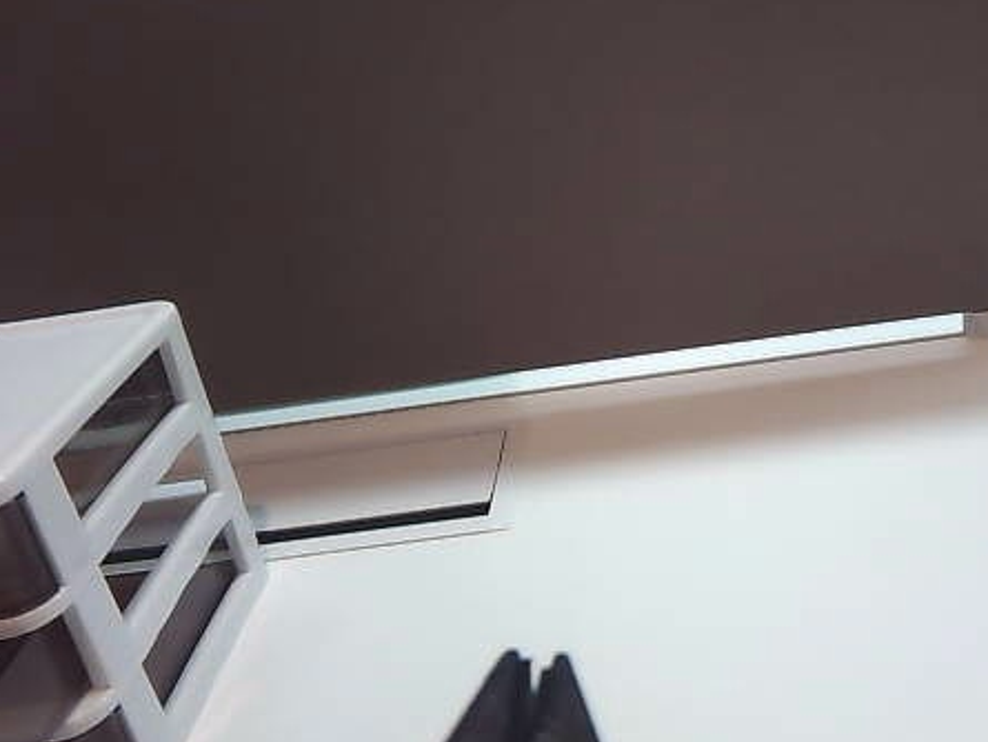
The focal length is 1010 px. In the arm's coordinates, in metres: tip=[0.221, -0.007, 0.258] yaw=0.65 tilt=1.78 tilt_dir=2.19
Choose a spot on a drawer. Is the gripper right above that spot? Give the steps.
Drawer: at (67, 552)
Going straight down, the gripper lands: below the image
Error right in the image ≈ -0.223 m
Error up in the image ≈ 0.241 m
Image right, in the arm's axes = (cos(yaw), sin(yaw)) = (cos(0.65), sin(0.65)) = (0.796, 0.605)
Image up, in the arm's axes = (-sin(yaw), cos(yaw)) = (-0.605, 0.796)
Move = error right · image right + error up · image up = -0.223 · (0.796, 0.605) + 0.241 · (-0.605, 0.796) = (-0.323, 0.057) m
Goal = tip + move = (0.221, -0.007) + (-0.323, 0.057) = (-0.102, 0.050) m
Length of the move = √((-0.323)² + 0.057²) = 0.328 m
Lined up (within 0.02 m)? 0.328 ≥ 0.02, so no
